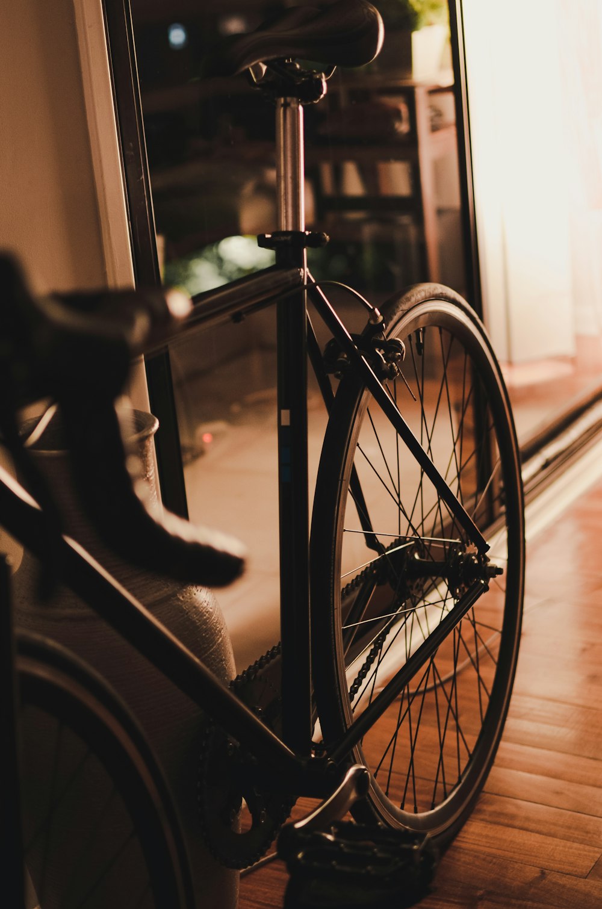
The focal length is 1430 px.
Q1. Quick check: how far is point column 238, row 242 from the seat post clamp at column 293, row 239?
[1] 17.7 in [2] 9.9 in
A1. [1]

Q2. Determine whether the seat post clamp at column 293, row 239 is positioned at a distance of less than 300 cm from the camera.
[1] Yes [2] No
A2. [1]

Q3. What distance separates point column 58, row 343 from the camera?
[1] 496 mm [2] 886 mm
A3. [2]

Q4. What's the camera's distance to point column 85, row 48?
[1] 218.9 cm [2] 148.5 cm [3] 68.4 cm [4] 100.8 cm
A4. [2]

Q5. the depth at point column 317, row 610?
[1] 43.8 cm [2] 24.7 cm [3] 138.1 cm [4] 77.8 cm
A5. [3]

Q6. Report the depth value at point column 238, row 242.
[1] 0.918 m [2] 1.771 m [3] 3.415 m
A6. [2]

